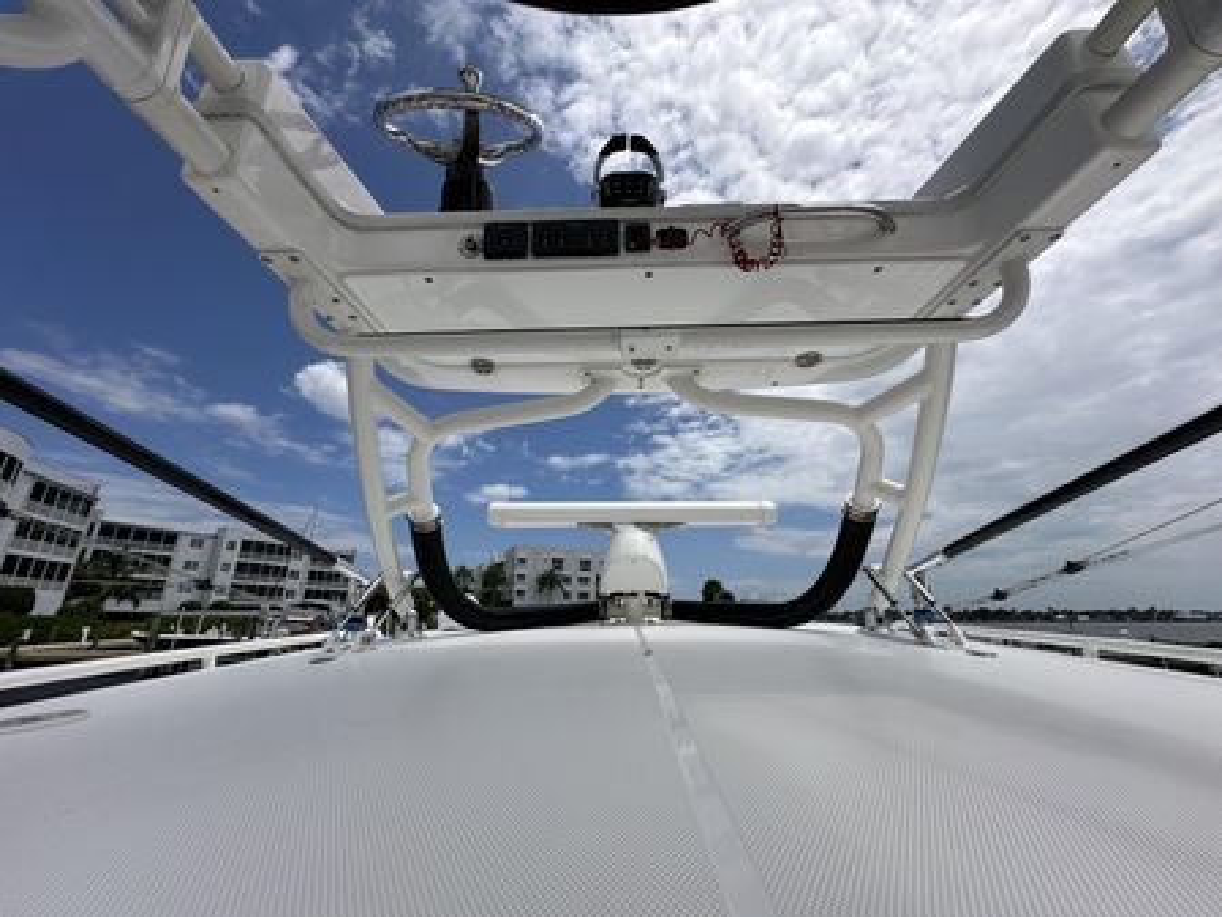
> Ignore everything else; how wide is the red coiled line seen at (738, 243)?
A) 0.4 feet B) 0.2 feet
A
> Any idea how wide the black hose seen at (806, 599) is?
0.3 feet.
